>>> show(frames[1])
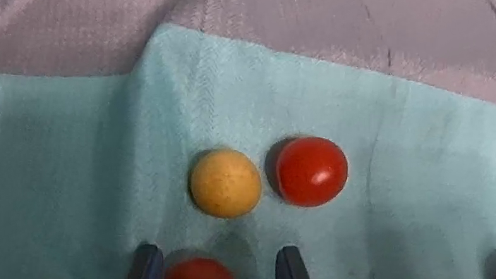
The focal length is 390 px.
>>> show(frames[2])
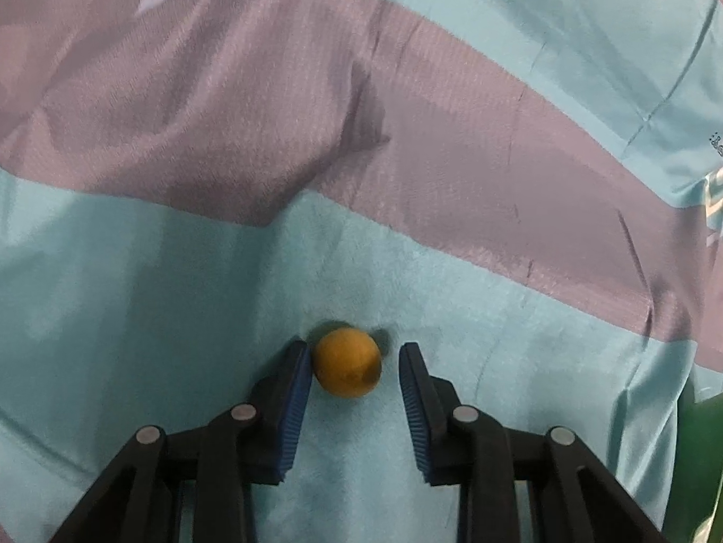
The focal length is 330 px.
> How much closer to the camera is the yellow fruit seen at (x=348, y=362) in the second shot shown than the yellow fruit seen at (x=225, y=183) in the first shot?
29 mm.
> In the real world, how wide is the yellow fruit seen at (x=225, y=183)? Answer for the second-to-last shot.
27 mm.
